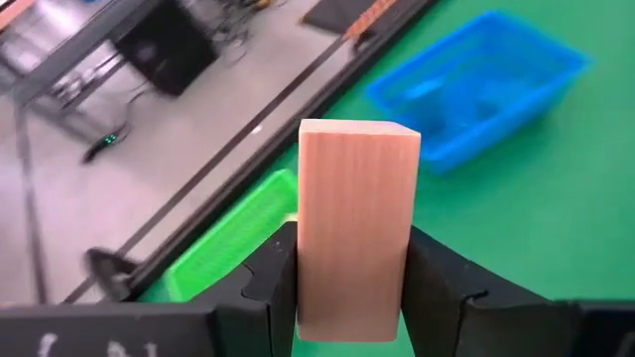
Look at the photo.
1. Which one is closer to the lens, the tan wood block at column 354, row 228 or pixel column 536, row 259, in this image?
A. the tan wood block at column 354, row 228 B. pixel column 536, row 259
A
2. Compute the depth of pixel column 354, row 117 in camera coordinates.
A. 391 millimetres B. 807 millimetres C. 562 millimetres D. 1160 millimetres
A
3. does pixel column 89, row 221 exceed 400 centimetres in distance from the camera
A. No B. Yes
A
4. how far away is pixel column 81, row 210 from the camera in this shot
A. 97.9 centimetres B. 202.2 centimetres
B
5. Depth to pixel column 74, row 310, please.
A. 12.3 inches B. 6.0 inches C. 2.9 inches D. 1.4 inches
D
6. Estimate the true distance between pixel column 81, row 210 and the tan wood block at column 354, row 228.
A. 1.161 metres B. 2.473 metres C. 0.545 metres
B
